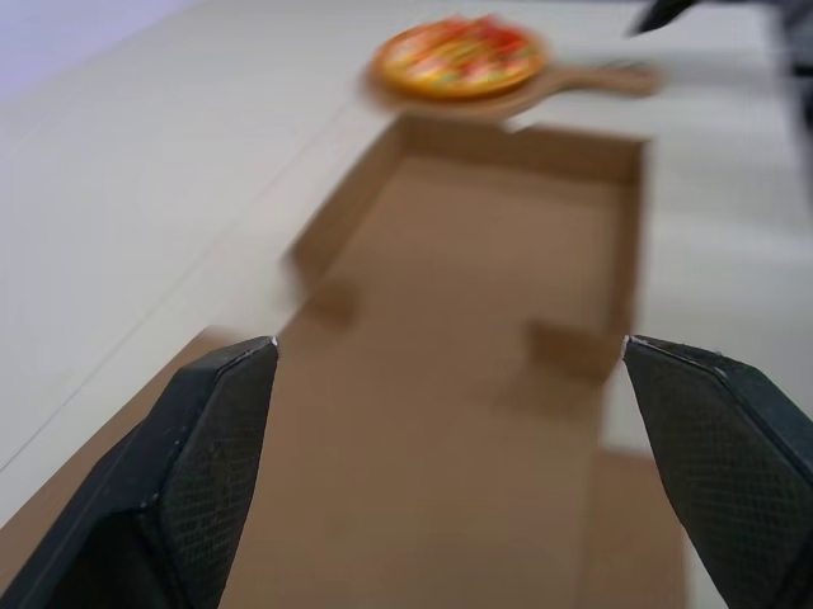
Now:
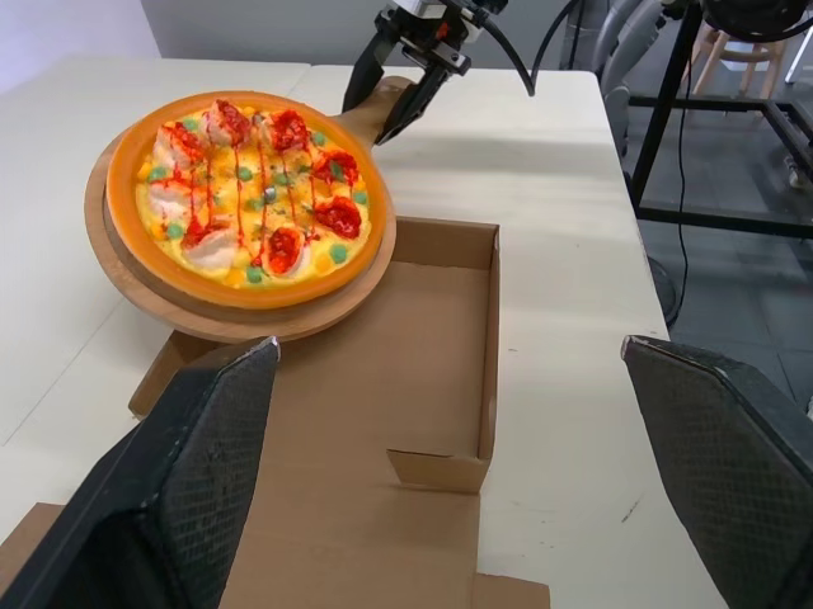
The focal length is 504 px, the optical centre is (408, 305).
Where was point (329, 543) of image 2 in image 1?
[457, 400]
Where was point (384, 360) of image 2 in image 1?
[516, 257]
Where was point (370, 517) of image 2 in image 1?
[497, 385]
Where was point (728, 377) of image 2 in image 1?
on the gripper
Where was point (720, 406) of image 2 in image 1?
on the gripper
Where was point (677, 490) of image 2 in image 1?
on the gripper
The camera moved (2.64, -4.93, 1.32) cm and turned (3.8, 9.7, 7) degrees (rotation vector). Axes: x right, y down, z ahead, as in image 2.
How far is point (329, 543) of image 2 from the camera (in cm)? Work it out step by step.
In image 1: (457, 400)
Lens distortion: small
With the camera's turn undone = (457, 400) rotated by (-3.8, -9.7, -7) degrees = (385, 433)
Disparity in y = 433 − 543 = -110 px
Pixels from centre = 433 − 305 = 128 px
Depth = (focal length × move down − pixels from centre × move ahead) ÷ disparity = (504 × (-4.93) − 128 × 1.32) ÷ (-110) = (-2484.72 − 168.96) ÷ (-110) = -2653.68 ÷ (-110) = 24.1 cm
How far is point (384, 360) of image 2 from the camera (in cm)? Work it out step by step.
In image 1: (516, 257)
Lens distortion: small
With the camera's turn undone = (516, 257) rotated by (-3.8, -9.7, -7) degrees = (425, 284)
Disparity in y = 284 − 360 = -76 px
Pixels from centre = 284 − 305 = -21 px
Depth = (focal length × move down − pixels from centre × move ahead) ÷ disparity = (504 × (-4.93) − (-21) × 1.32) ÷ (-76) = (-2484.72 − (-27.72)) ÷ (-76) = -2457 ÷ (-76) = 32.3 cm
